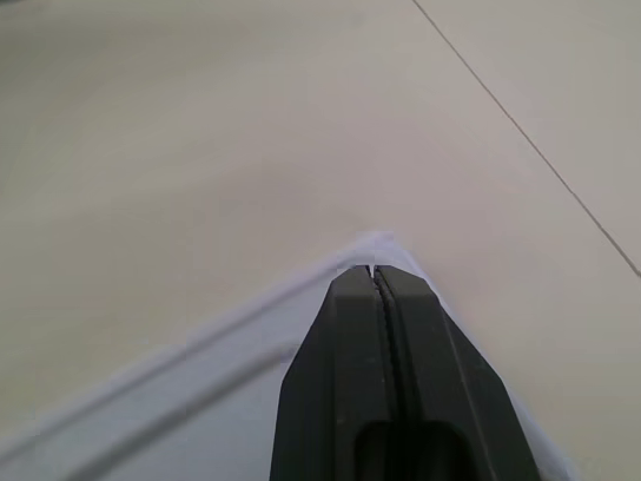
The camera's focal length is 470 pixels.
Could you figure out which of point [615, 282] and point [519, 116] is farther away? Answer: point [519, 116]
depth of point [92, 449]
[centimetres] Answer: Roughly 10.3 cm.
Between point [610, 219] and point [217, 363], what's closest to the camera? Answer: point [217, 363]
